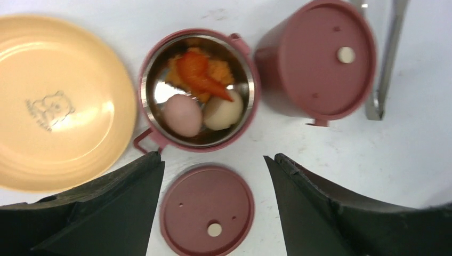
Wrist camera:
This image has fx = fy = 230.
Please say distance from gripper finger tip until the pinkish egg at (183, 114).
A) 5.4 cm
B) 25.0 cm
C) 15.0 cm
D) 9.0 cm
C
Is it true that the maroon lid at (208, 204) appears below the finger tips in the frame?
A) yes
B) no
A
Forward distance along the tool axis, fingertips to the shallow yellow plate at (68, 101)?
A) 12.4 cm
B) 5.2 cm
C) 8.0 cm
A
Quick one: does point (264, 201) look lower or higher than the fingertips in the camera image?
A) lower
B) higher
A
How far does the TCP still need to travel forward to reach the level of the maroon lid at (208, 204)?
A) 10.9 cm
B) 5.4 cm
B
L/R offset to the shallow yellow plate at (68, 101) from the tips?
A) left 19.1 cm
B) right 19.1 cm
A
